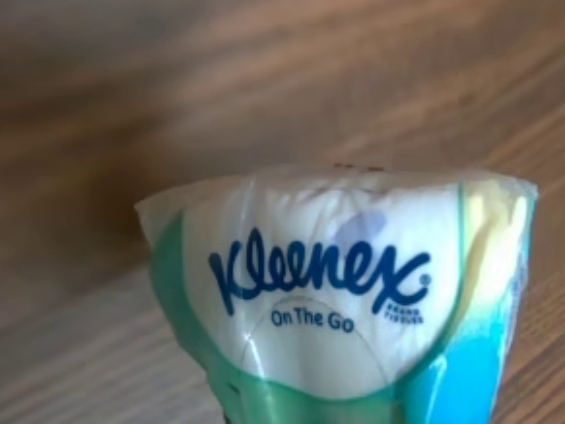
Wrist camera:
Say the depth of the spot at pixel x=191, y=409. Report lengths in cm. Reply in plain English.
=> The camera is separated from the spot at pixel x=191, y=409 by 16.6 cm.
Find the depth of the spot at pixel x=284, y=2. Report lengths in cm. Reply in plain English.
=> The distance from the camera to the spot at pixel x=284, y=2 is 15.2 cm.
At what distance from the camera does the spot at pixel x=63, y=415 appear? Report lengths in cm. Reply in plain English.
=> Seen from the camera, the spot at pixel x=63, y=415 lies at a depth of 15.4 cm.
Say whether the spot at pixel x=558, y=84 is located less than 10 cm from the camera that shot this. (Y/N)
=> N
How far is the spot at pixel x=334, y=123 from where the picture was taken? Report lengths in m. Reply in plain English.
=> The z-distance from the camera to the spot at pixel x=334, y=123 is 0.163 m.
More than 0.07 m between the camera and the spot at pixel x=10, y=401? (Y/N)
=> Y
